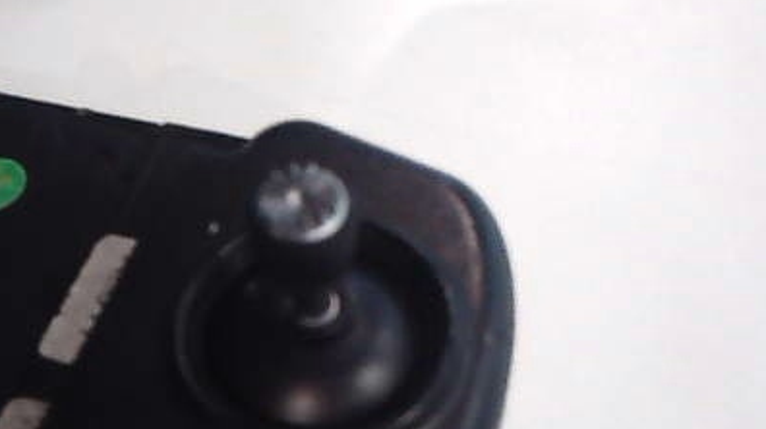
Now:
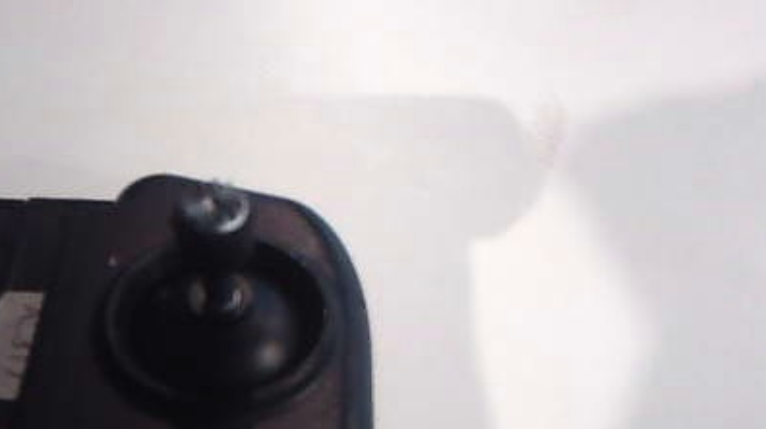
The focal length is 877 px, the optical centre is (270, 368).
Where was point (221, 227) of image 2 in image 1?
moved
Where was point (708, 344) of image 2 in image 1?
out of view
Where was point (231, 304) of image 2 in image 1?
moved
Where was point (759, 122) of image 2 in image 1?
out of view
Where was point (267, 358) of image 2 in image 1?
moved
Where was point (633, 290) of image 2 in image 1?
out of view
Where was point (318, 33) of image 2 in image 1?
out of view
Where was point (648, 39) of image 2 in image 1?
out of view
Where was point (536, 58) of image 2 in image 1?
out of view
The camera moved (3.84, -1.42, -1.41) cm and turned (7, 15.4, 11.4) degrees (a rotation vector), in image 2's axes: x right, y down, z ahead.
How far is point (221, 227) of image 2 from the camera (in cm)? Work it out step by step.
Match in image 1: it moved, so can't triangulate
Depth ≈ 9.9 cm
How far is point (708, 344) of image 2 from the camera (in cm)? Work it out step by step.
Match in image 1: out of view, so can't triangulate
Depth ≈ 15.7 cm
